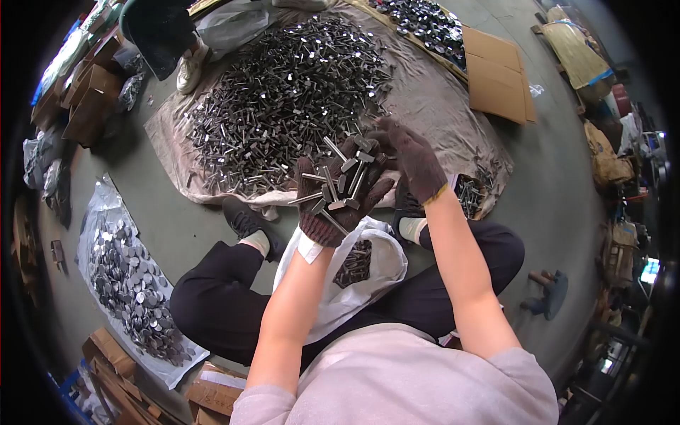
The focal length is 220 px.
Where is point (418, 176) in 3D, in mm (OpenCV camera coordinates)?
(103, -54, 284)

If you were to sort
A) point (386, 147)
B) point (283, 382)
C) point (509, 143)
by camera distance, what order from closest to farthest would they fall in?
point (283, 382) → point (386, 147) → point (509, 143)

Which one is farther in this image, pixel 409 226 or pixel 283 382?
pixel 409 226

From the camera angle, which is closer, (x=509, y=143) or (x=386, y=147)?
(x=386, y=147)

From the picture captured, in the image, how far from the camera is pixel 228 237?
0.622m

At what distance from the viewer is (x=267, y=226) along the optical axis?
62.4cm

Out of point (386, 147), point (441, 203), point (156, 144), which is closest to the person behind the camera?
point (441, 203)

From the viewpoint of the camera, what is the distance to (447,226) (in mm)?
291

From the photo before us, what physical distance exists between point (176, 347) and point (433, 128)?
1.437 meters

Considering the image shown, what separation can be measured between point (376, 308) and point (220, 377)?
0.724 metres

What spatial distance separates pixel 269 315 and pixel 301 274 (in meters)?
0.087

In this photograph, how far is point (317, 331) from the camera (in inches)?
14.38

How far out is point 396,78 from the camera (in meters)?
0.679

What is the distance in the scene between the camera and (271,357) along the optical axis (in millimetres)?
242

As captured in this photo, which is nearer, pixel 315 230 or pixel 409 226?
pixel 315 230

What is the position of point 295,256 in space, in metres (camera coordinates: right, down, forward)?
(-0.073, 0.062, 0.325)

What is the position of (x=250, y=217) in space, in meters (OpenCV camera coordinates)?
(-0.264, 0.004, 0.579)

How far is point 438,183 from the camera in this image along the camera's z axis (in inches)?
11.01

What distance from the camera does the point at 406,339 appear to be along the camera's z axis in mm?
310

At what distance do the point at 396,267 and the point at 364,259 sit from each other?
6.62 inches

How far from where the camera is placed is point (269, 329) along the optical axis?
0.919 feet

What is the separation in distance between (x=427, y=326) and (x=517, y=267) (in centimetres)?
24.7

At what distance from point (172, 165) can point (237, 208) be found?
0.346 metres
